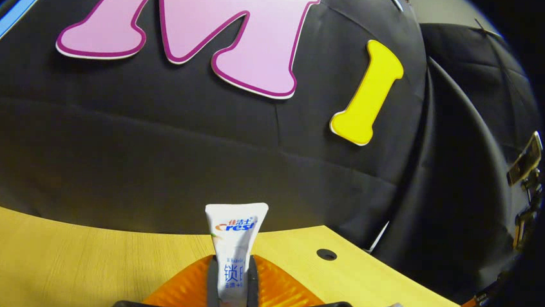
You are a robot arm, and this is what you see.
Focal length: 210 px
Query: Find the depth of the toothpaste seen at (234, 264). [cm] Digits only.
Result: 11.4
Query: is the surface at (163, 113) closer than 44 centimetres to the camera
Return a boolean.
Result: true
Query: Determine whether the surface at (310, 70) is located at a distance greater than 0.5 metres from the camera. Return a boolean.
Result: false
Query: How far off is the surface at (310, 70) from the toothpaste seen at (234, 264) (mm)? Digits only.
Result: 348
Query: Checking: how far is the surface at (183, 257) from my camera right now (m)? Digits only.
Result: 0.291
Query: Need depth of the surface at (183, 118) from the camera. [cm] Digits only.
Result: 26.6
